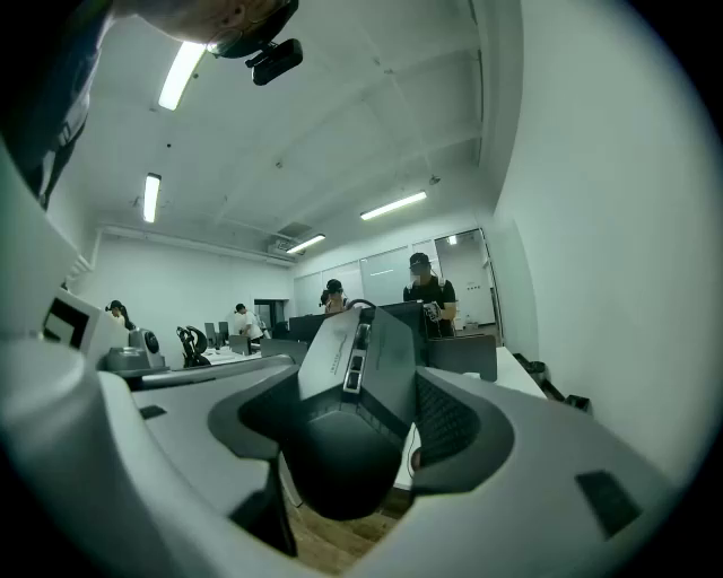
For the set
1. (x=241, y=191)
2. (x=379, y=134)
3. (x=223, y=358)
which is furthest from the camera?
(x=241, y=191)

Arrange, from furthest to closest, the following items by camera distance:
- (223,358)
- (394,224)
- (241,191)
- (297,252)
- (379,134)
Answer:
(297,252) > (394,224) > (241,191) > (379,134) > (223,358)

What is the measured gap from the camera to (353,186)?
3.052m

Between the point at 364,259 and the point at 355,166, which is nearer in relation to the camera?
the point at 355,166

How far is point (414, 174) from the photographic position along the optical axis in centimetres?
285.6

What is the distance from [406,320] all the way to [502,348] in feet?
3.109

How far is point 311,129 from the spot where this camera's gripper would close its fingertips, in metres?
2.758

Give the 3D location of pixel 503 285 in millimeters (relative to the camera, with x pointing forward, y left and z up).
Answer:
(2360, -2358, -8)

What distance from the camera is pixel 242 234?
3.746 metres

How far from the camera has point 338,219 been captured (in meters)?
4.069

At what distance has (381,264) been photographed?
11.461 ft

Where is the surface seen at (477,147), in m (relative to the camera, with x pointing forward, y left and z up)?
(2.098, -1.977, 2.352)

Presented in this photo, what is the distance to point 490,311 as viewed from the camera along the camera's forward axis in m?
2.621

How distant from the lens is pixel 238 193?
7.583 ft

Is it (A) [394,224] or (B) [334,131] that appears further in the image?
(A) [394,224]

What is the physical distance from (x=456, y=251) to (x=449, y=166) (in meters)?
1.657

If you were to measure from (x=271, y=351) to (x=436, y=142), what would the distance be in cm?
347.8

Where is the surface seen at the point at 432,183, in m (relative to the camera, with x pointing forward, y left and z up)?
(2.119, -1.003, 1.443)

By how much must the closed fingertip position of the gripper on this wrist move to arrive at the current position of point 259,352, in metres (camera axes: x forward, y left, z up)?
(1.875, 1.354, -0.856)

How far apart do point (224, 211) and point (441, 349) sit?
392.0cm

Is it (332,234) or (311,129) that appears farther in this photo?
(332,234)

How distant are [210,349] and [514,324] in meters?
4.881

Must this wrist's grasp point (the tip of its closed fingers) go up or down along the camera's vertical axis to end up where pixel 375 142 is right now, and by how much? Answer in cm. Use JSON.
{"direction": "up", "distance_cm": 221.4}

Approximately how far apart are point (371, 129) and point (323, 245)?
114.01 inches

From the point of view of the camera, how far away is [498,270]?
2399 mm

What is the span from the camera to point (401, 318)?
798 millimetres

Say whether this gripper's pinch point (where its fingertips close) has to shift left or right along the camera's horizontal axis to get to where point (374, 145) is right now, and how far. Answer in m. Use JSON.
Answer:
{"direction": "right", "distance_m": 0.206}
